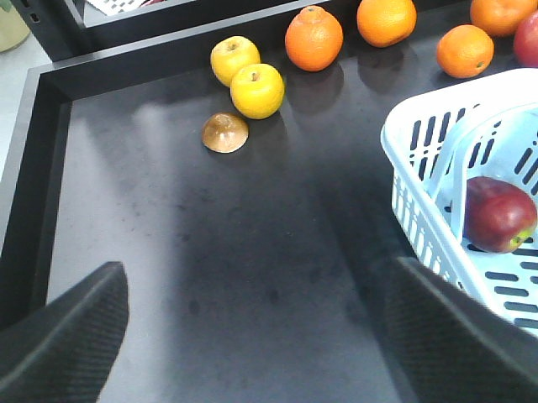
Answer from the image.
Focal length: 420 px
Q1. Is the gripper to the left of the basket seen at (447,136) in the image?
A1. yes

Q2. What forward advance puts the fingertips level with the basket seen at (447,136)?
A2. 0.200 m

